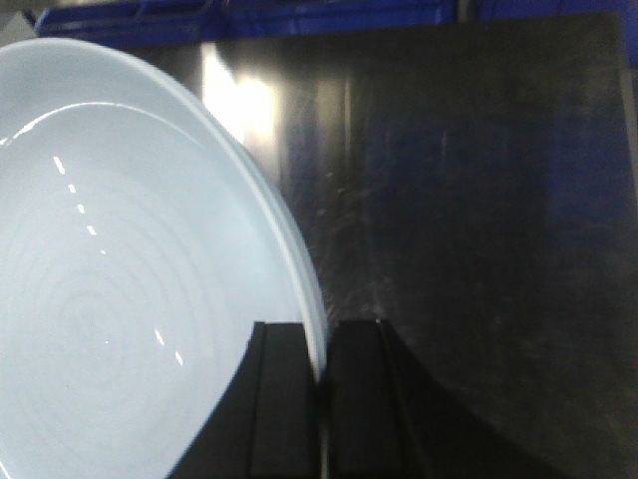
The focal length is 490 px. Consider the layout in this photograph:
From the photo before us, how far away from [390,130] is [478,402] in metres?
0.22

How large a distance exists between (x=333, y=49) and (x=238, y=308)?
0.39 m

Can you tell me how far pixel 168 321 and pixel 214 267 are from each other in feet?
0.08

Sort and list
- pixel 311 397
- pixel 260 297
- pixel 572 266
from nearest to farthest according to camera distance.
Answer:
pixel 311 397, pixel 260 297, pixel 572 266

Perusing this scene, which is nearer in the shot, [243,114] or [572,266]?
[572,266]

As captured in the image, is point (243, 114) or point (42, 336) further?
point (243, 114)

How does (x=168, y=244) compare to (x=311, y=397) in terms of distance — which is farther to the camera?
(x=168, y=244)

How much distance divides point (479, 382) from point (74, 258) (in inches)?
9.58

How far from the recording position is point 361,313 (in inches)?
13.39

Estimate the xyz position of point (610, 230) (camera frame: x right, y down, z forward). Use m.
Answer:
(0.199, 0.005, 0.338)

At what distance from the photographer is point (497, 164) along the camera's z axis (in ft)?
1.25

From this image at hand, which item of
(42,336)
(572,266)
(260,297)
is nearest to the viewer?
(260,297)

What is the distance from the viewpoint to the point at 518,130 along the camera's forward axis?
1.269 ft

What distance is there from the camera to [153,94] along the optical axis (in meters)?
0.13

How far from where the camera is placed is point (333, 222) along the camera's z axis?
0.39 meters

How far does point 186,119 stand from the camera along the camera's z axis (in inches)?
5.01

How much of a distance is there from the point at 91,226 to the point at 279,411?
0.10 m

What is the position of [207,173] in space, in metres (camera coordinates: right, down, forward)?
(-0.031, -0.014, 0.136)

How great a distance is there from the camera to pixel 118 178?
153 millimetres

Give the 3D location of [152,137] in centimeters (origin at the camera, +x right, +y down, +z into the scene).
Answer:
(-4.8, -2.5, 14.2)

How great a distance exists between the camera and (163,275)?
0.15 m

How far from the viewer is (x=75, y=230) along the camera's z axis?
0.529 ft

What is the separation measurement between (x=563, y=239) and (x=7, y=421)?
33.0 centimetres
